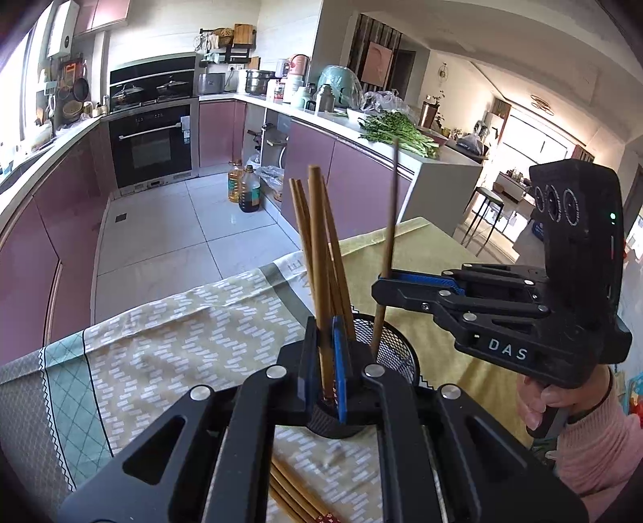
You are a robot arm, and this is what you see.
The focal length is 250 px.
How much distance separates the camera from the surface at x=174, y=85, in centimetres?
144.8 centimetres.
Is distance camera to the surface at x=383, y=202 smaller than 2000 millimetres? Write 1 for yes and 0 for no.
1
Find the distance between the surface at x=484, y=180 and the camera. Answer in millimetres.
The surface at x=484, y=180 sits about 4588 millimetres away.
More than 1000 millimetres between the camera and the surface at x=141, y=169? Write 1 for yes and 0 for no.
1
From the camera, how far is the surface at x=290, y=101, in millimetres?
The camera is 1453 millimetres from the surface at x=290, y=101.
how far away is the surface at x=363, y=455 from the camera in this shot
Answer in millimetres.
I'd estimate 179 millimetres.
